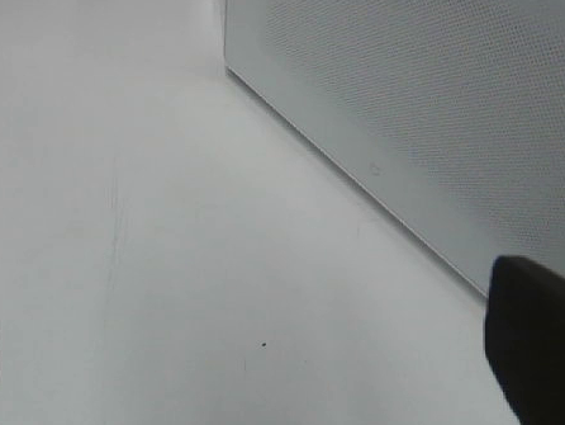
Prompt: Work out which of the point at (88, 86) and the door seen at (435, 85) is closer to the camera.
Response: door seen at (435, 85)

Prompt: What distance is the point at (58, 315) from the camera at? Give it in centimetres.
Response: 38.4

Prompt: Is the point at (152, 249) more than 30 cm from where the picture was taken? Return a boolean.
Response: True

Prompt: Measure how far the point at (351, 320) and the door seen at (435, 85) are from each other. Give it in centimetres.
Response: 15.3

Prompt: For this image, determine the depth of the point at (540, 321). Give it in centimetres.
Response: 10.8

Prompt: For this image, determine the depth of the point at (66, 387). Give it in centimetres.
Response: 35.9

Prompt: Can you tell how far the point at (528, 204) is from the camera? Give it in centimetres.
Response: 34.1

